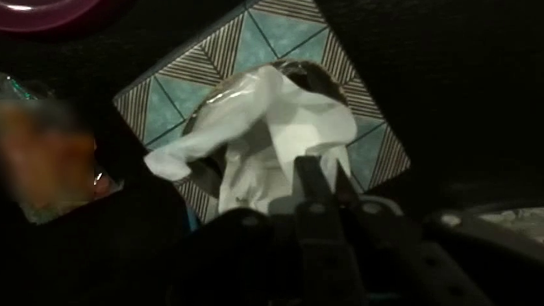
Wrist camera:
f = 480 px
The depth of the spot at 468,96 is 0.369 m.
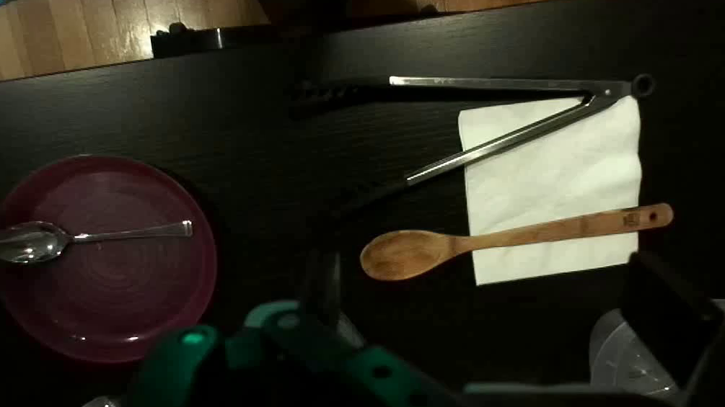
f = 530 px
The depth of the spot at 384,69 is 0.472 m.
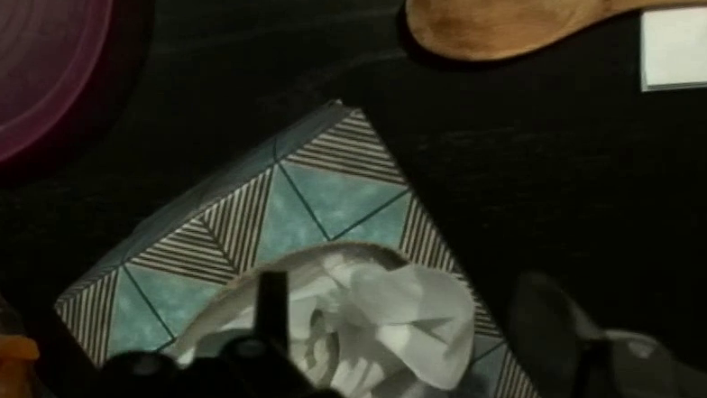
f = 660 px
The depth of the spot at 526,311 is 0.164 m.
